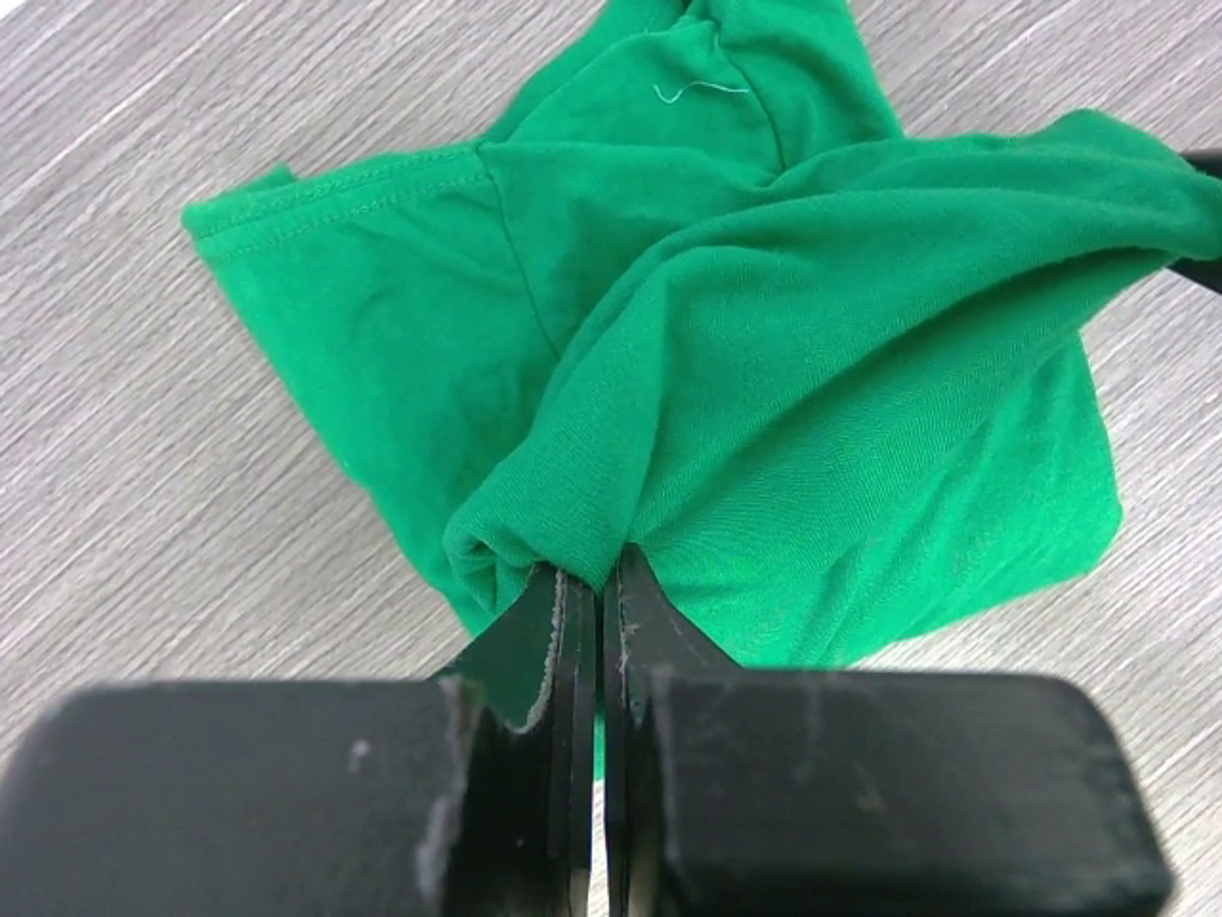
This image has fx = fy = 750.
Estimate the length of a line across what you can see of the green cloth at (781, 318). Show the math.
True size ≈ 20.9 cm
Endpoints: (383, 514), (1150, 138)
Size in the image = √((1150 − 383)² + (514 − 138)²) = 854 px
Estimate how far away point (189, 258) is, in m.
0.23
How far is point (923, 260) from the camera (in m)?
0.14
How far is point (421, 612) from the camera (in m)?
0.24
